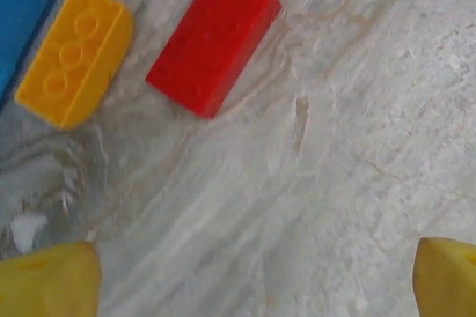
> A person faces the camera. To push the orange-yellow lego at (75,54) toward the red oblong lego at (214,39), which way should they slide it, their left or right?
Left
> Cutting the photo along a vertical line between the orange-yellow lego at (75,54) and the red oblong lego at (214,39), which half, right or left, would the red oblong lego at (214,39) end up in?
Right
